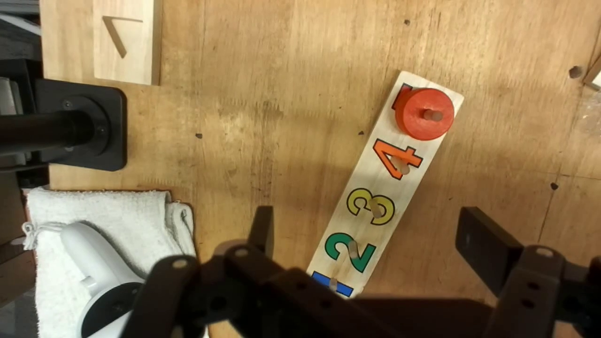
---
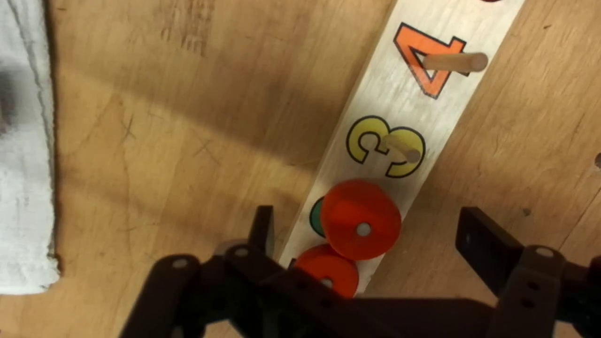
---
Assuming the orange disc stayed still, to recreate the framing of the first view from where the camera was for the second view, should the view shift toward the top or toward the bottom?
Toward the bottom.
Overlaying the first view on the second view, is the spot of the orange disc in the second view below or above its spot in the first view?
Below.
